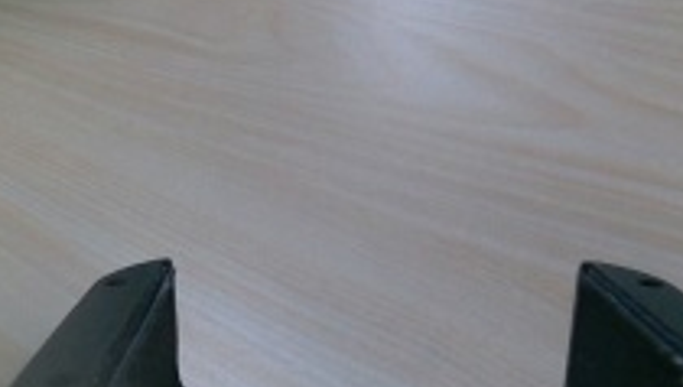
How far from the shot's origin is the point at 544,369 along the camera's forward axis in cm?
14.8

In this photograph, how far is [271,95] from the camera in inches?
9.06

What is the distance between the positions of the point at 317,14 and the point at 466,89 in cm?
7.0

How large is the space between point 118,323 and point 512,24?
18.6 cm

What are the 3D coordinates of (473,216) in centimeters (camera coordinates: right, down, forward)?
(3.3, 0.6, 18.0)

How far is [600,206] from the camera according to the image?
0.176 m

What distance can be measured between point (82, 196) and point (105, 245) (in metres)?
0.024

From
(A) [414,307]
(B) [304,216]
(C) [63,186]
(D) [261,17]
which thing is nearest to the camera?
(A) [414,307]

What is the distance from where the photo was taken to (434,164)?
0.642 feet

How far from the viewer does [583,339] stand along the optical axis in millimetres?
93

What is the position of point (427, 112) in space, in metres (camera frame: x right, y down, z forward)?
(0.025, -0.023, 0.211)

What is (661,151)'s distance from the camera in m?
0.185

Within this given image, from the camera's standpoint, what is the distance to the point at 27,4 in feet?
1.005

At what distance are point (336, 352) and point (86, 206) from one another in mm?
96

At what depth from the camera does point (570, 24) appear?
227 mm

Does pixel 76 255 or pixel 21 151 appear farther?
pixel 21 151

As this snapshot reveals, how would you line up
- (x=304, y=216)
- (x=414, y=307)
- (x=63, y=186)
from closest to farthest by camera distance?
(x=414, y=307) → (x=304, y=216) → (x=63, y=186)

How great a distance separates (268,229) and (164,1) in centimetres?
13.8

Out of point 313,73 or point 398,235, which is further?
point 313,73

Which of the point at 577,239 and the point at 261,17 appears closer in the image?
the point at 577,239

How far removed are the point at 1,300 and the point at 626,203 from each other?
0.166 m

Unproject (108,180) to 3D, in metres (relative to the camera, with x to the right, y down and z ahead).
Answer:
(-0.072, -0.004, 0.216)

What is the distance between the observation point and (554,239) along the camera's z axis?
0.171 m
